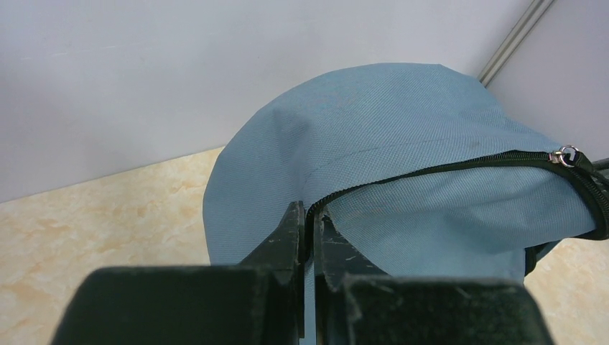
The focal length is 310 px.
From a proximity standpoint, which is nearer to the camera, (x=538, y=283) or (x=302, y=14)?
(x=302, y=14)

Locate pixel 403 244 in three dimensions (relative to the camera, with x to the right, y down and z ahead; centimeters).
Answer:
(6.9, 5.3, 22.8)

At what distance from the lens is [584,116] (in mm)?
683

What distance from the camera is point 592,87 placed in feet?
2.16

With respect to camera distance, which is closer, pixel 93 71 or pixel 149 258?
pixel 93 71

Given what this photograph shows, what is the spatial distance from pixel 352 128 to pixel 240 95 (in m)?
0.42

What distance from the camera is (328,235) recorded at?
10.1 cm

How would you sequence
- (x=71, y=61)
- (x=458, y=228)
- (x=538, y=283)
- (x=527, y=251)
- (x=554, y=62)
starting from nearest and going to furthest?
(x=458, y=228), (x=527, y=251), (x=71, y=61), (x=538, y=283), (x=554, y=62)

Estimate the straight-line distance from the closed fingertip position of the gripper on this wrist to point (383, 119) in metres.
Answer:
0.07

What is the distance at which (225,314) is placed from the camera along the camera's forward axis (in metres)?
0.03

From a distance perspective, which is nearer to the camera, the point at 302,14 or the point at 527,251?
the point at 527,251

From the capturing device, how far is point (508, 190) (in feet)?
0.59

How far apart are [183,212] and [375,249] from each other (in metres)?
0.40

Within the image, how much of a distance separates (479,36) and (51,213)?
917 millimetres

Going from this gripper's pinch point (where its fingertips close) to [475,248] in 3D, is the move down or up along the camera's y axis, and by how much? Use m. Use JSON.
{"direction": "down", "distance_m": 0.045}

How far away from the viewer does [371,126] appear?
16.3 cm

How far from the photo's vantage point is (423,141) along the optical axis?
15.7 cm

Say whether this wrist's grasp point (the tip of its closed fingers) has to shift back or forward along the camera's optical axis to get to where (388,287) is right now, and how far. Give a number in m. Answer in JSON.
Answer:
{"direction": "back", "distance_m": 0.117}

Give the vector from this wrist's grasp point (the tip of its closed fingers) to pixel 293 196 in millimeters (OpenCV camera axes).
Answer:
(-9, -7, 16)

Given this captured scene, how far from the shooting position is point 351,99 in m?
0.18

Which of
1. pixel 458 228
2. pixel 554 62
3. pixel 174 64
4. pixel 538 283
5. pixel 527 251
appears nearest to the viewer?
pixel 458 228

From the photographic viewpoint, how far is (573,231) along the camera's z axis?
0.19 m

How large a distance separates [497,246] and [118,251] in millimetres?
501

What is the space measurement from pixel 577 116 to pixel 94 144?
3.189 ft

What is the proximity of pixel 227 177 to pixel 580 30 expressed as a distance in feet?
2.71

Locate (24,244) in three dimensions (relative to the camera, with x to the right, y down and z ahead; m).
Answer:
(-0.424, 0.106, 0.457)

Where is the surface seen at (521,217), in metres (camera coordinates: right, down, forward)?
(0.141, 0.030, 0.204)
